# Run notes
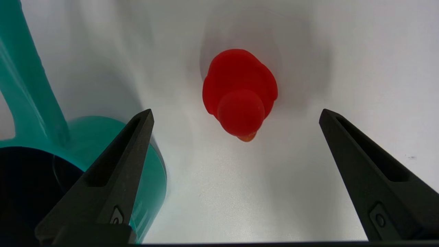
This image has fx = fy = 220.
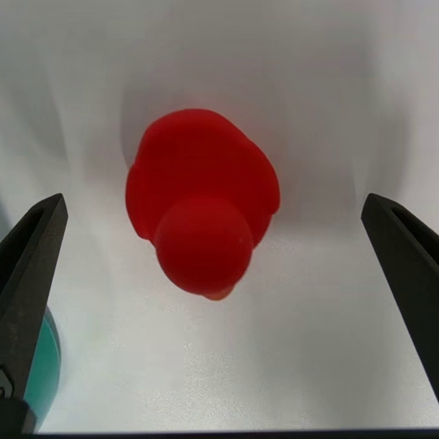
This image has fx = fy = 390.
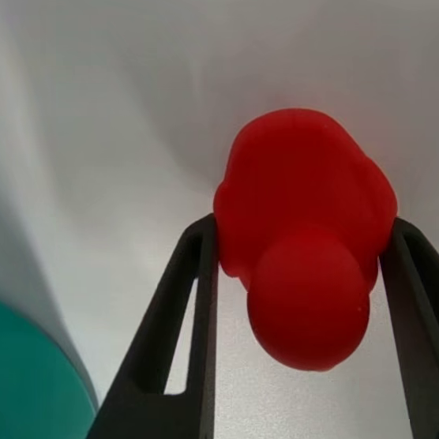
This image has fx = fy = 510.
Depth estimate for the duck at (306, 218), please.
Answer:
4.0 in.
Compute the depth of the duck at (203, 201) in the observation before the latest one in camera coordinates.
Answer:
4.1 in.
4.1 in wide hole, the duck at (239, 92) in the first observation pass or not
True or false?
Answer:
True.
